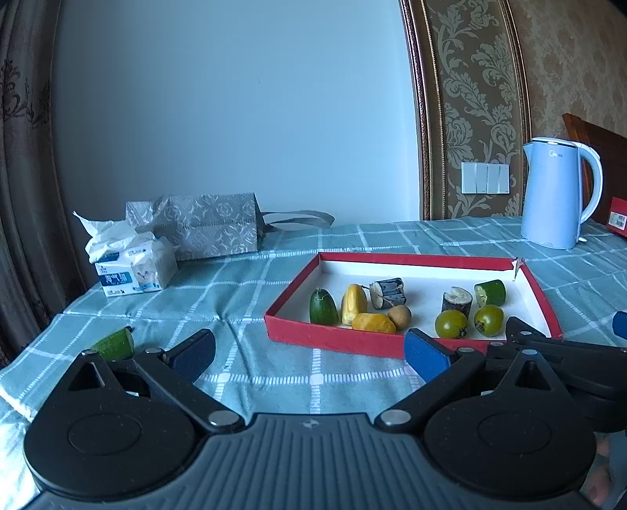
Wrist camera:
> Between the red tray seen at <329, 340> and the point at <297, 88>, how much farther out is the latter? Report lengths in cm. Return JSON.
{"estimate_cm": 41.8}
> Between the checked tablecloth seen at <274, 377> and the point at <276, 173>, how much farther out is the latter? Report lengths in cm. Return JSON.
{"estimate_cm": 53.1}
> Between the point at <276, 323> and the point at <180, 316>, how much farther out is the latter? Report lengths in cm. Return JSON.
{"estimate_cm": 7.5}
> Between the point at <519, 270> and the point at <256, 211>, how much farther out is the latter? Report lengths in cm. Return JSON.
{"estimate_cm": 22.4}
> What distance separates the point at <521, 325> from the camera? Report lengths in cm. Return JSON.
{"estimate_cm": 14.6}
